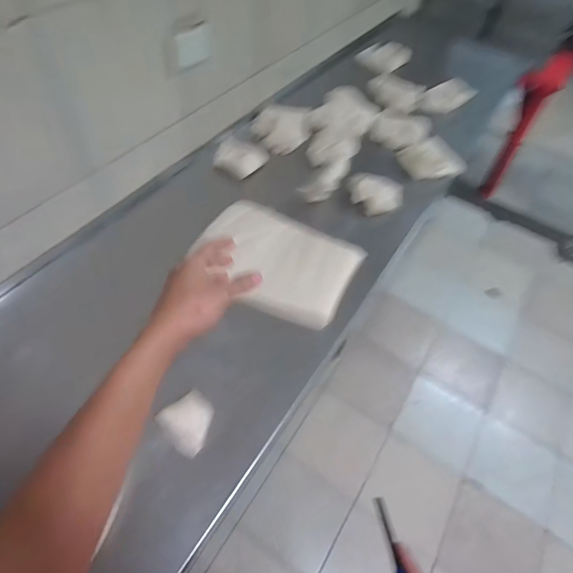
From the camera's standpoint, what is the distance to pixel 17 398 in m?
0.709

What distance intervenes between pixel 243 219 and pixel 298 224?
133 mm

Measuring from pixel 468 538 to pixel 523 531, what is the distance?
0.568 feet

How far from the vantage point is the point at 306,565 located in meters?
1.249

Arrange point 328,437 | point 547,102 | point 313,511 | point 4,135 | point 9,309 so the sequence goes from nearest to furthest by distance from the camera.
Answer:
point 4,135 < point 9,309 < point 313,511 < point 328,437 < point 547,102

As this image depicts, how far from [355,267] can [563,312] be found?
153.7 cm

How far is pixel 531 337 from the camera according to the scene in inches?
74.00

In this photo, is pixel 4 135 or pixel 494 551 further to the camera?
pixel 494 551

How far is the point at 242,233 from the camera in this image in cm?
92.8

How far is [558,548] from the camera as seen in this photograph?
1.261 meters

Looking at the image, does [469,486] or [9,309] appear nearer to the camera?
[9,309]

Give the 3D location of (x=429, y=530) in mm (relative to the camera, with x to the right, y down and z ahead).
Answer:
(505, 860, 1386)

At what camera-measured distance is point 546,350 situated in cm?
185.2

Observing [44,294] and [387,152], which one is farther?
[387,152]

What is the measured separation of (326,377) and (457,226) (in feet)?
3.431

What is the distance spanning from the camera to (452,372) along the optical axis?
2026mm

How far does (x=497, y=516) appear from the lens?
1.304m

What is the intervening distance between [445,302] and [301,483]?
46.22 inches

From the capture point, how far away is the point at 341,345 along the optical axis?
5.163 feet

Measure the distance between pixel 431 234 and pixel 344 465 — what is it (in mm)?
1188

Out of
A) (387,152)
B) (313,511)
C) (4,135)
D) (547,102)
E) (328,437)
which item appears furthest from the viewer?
(547,102)

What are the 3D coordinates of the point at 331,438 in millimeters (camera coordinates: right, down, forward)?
(170, 570, 1473)

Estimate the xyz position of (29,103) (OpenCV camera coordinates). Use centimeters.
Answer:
(-44.7, -31.8, 68.5)
